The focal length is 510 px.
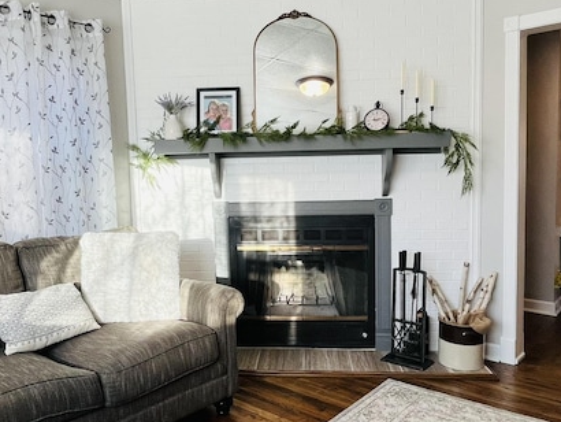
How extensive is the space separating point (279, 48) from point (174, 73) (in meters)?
0.71

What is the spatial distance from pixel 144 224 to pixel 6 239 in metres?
0.92

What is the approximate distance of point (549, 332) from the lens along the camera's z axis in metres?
3.85

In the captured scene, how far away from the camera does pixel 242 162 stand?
3.42 meters

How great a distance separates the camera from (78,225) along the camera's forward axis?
3.13 metres

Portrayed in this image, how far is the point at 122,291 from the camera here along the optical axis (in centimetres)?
261

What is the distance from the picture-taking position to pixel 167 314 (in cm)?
261

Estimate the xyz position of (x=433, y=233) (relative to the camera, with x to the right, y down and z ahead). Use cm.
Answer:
(98, 15, 334)

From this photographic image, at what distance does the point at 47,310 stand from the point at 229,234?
4.49 ft

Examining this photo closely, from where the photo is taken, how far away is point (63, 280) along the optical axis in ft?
8.57

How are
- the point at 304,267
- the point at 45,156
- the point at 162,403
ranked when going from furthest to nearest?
the point at 304,267
the point at 45,156
the point at 162,403

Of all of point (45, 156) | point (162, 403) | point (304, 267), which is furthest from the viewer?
point (304, 267)

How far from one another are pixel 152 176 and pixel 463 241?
208cm

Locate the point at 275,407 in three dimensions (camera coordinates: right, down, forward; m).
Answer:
(-0.03, 1.02, 2.66)

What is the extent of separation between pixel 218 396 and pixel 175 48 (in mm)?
2190

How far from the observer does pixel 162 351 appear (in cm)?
223

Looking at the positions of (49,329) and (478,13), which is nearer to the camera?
(49,329)

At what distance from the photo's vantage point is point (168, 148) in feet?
10.5

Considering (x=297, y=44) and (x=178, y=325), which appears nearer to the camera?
(x=178, y=325)

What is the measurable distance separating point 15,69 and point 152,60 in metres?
0.88

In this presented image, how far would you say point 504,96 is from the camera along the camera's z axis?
3.13m

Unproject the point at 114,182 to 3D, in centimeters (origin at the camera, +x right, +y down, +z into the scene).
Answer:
(-107, -18, 330)

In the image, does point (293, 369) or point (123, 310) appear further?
point (293, 369)
